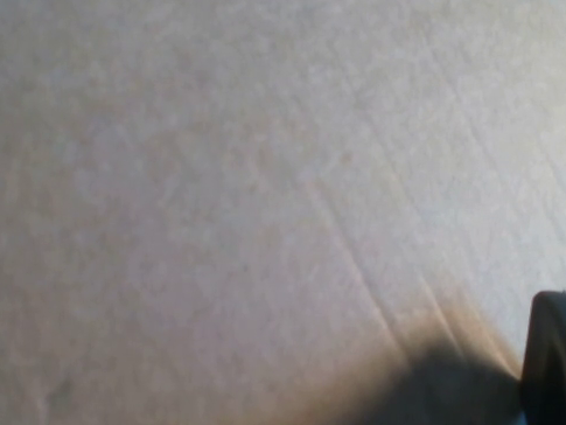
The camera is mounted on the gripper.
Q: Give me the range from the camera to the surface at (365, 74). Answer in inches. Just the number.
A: 4.9
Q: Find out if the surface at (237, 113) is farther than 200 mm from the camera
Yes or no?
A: No.
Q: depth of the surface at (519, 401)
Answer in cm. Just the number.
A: 11.7
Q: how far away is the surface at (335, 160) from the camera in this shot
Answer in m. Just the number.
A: 0.119
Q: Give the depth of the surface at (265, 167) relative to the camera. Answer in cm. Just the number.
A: 11.5
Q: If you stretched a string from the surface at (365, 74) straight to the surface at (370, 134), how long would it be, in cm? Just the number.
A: 1.1
